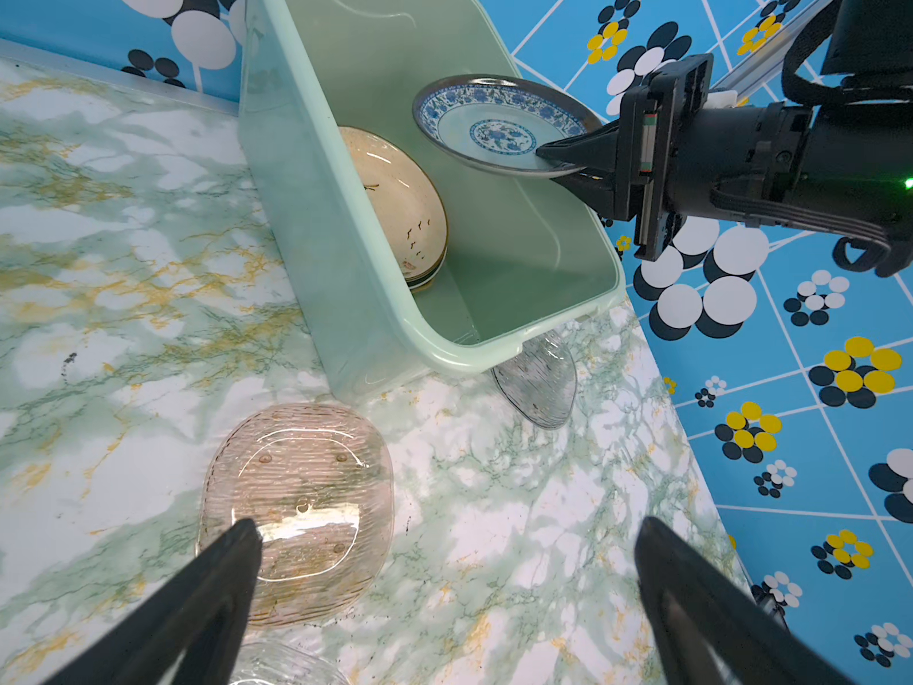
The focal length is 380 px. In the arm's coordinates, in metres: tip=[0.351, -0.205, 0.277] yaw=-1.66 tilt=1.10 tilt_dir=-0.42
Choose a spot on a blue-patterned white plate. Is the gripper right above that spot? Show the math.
Blue-patterned white plate: at (488, 118)
Spot straight below the gripper: (251, 555)
Error right in the picture ≈ 0.084 m
Error up in the picture ≈ 0.300 m
Picture right, in the arm's axes = (cos(yaw), sin(yaw)) = (cos(-1.66), sin(-1.66)) = (-0.089, -0.996)
Picture up, in the arm's axes = (-sin(yaw), cos(yaw)) = (0.996, -0.089)
Move = error right × picture right + error up × picture up = 0.084 × (-0.089, -0.996) + 0.300 × (0.996, -0.089) = (0.291, -0.110) m
New position = tip + move = (0.351, -0.205) + (0.291, -0.110) = (0.642, -0.315) m
Distance to move = √(0.291² + (-0.110)²) = 0.311 m
Lined up (within 0.02 m)? 0.311 ≥ 0.02, so no
